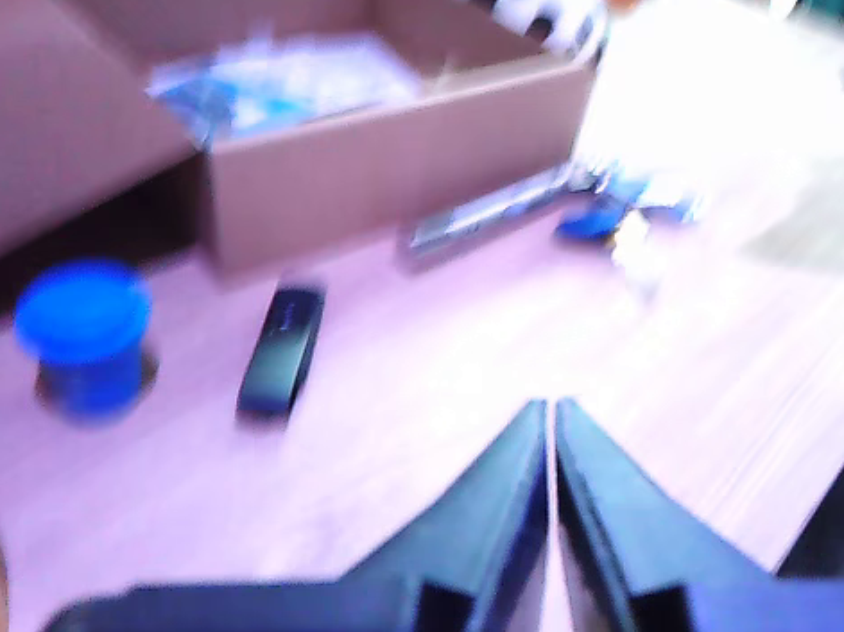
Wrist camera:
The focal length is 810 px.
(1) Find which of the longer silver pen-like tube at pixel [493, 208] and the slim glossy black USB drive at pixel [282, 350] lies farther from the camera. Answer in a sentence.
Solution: Of the two, the longer silver pen-like tube at pixel [493, 208] and the slim glossy black USB drive at pixel [282, 350], the farther is the longer silver pen-like tube.
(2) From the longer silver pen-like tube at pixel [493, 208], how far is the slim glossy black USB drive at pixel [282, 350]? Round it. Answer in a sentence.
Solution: The actual distance between the longer silver pen-like tube at pixel [493, 208] and the slim glossy black USB drive at pixel [282, 350] is close to 13 centimeters.
